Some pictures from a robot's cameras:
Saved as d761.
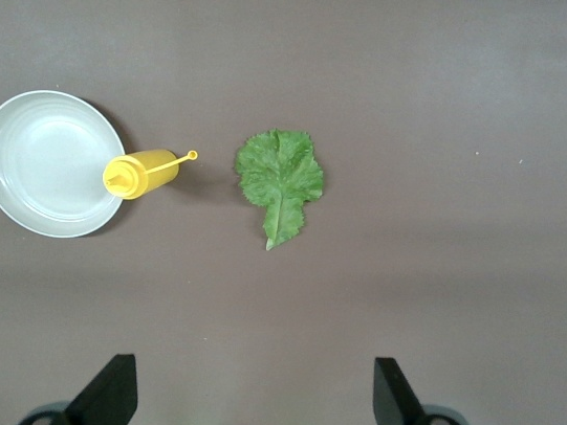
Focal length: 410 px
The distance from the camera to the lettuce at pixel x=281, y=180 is 0.558m.
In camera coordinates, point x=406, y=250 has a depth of 0.596m.
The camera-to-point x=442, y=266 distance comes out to 0.601m.
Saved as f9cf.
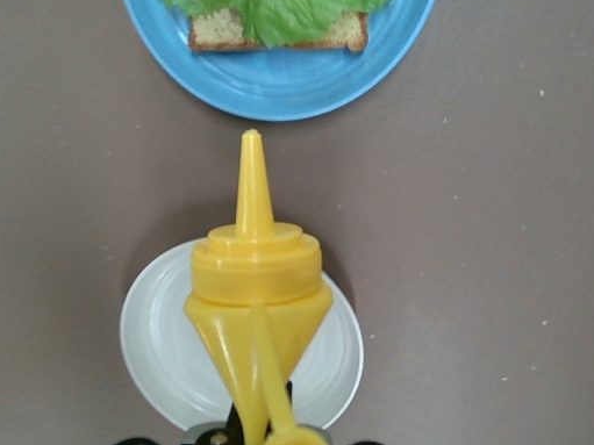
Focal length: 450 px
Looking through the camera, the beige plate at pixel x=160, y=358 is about 0.391m away.
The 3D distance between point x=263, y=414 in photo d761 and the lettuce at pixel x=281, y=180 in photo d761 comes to 0.389m.
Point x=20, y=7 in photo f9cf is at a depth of 0.324m.
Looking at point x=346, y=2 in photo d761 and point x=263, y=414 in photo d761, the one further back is point x=263, y=414 in photo d761.
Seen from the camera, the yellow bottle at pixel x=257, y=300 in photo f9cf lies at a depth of 0.131m.
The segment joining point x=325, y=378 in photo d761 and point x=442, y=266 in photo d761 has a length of 0.255m.
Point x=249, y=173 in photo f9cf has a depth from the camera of 0.140m.
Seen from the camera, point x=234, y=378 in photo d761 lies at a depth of 0.643m.
